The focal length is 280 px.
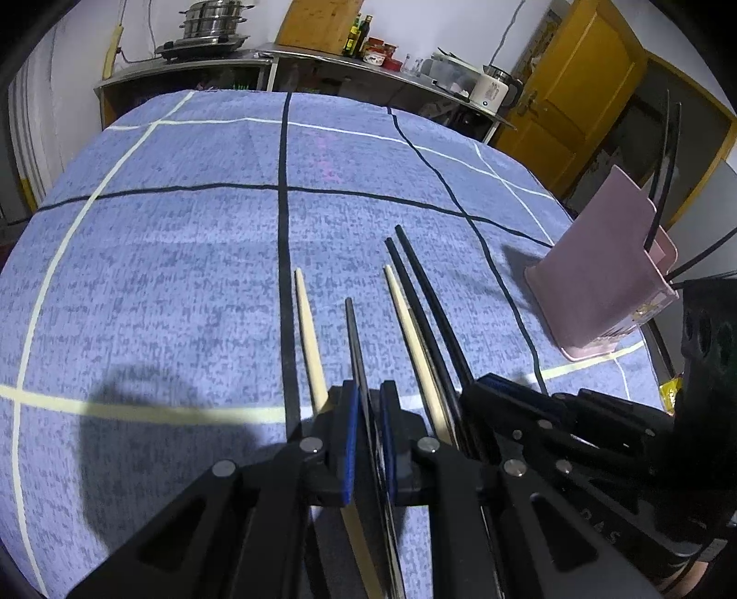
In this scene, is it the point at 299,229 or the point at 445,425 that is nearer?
the point at 445,425

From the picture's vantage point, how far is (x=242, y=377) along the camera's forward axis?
0.112 m

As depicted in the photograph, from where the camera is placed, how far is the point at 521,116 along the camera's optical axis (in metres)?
1.019

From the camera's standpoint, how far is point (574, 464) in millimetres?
73

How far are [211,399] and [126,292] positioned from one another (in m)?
0.076

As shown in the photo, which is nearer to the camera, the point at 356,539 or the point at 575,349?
the point at 356,539

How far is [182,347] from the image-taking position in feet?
0.356

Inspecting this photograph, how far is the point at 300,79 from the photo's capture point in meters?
0.944

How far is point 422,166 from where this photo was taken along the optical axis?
0.923 ft

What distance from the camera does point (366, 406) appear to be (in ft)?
0.402

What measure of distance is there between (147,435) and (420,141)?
1.393 ft

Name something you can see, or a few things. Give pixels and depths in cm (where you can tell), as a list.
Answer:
- stacked steamer pot [213,20]
- yellow door [575,92]
- dark grey chopstick [355,349]: 13.7 cm
- desk [161,276]: 12.1 cm
- steel counter [322,57]
- white kettle [490,90]: 84.1 cm

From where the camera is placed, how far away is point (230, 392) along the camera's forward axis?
0.107m

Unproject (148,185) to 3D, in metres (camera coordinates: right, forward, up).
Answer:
(-0.163, 0.150, 0.099)

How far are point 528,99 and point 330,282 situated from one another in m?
1.559

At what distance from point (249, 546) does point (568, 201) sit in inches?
155.67

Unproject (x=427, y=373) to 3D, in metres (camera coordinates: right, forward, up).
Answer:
(0.032, 0.140, -0.029)

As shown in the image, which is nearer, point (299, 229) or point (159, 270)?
point (159, 270)
